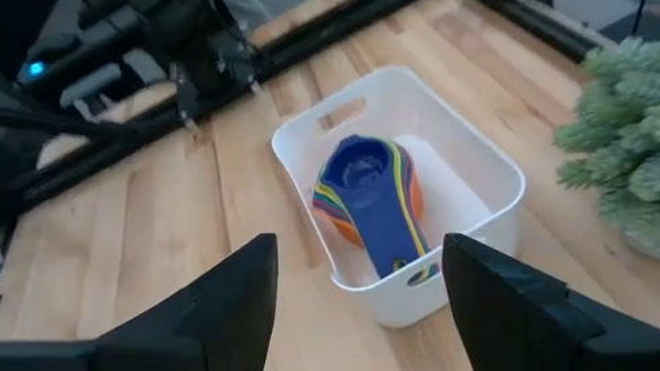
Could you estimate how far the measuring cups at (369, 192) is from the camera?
Roughly 315 millimeters from the viewpoint.

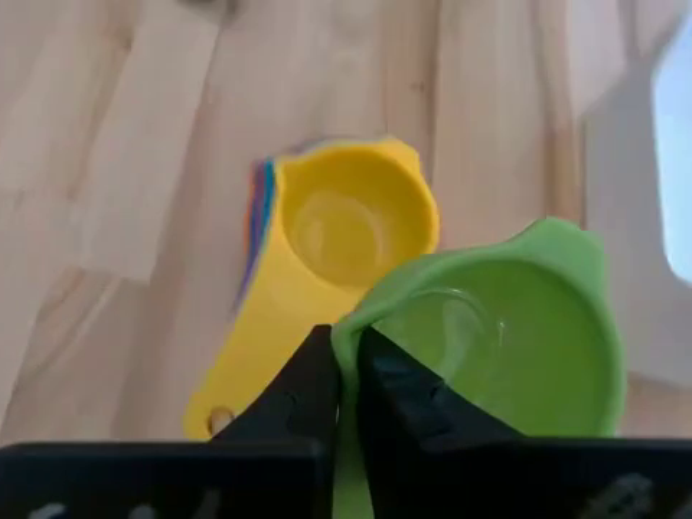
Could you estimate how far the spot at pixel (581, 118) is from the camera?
Roughly 316 millimeters from the viewpoint.

